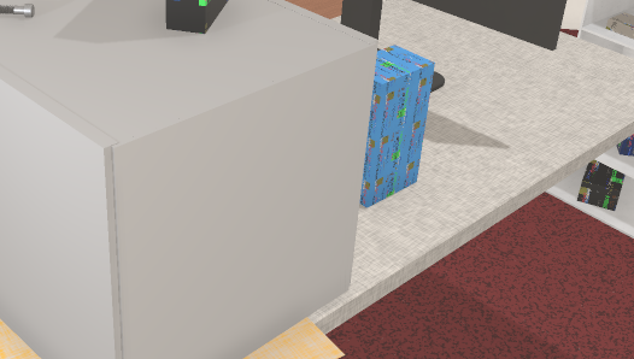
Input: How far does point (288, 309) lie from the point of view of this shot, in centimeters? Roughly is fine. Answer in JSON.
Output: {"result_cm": 88}
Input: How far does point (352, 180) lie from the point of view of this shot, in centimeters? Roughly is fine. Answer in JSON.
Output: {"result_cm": 87}
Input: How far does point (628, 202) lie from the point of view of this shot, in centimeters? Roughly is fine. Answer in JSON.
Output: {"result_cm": 242}
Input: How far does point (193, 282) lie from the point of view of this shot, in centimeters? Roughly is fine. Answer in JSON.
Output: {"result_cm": 75}
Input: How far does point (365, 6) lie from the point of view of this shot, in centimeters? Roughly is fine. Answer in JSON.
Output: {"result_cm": 130}
